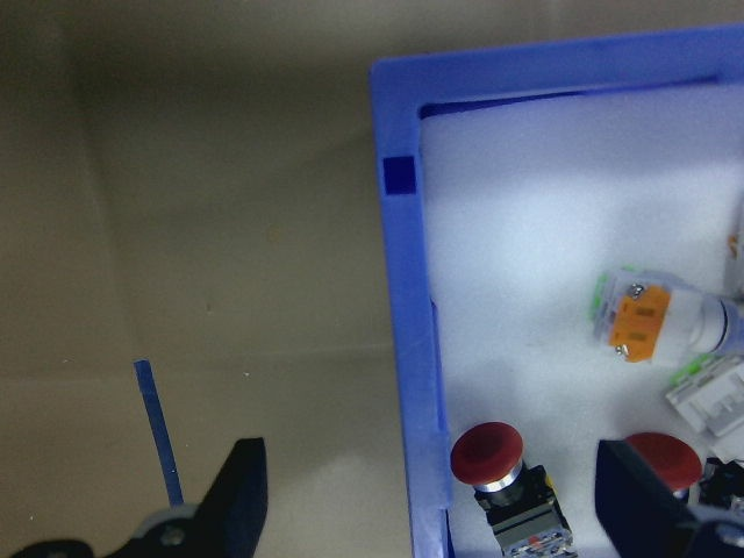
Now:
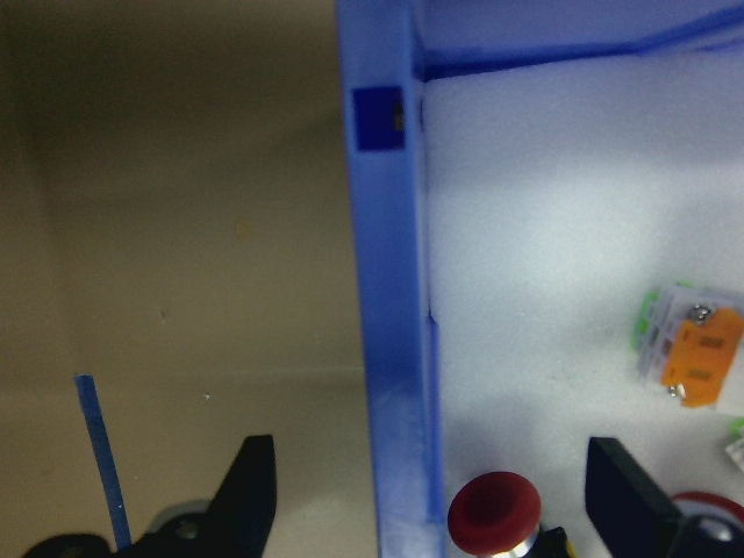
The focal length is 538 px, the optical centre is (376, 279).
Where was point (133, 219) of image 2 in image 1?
[182, 229]
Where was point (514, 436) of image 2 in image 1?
[500, 393]
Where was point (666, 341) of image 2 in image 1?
[612, 312]
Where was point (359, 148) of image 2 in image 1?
[387, 193]
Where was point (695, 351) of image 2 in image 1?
[633, 319]
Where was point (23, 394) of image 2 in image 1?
[90, 379]
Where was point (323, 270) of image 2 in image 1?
[341, 266]
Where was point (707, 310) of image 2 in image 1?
[641, 288]
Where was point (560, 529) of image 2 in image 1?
[540, 467]
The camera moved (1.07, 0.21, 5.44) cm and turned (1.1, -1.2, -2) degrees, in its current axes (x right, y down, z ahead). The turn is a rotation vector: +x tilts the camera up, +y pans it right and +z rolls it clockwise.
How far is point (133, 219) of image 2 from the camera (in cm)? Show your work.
Same point in image 1: (182, 229)
Lens distortion: small
Corrected for the turn = (182, 229) rotated by (-1.1, 1.2, 2) degrees = (197, 233)
Parallax in x = 197 - 133 = 64 px
Pixels from centre = 197 - 376 = -179 px
Depth = (focal length · move right - pixels from centre · move ahead) / parallax = (538 · 1.07 - (-179) · 5.44) / 64 = (575.66 - (-973.76)) / 64 = 1549.42 / 64 = 24.2 cm
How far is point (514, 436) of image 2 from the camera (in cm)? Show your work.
Same point in image 1: (500, 393)
Lens distortion: small
Corrected for the turn = (500, 393) rotated by (-1.1, 1.2, 2) degrees = (508, 409)
Parallax in y = 409 - 436 = -27 px
Pixels from centre = 409 - 279 = 130 px
Depth = (focal length · move down - pixels from centre · move ahead) / parallax = (538 · 0.21 - 130 · 5.44) / (-27) = (112.98 - 707.2) / (-27) = -594.22 / (-27) = 22.0 cm
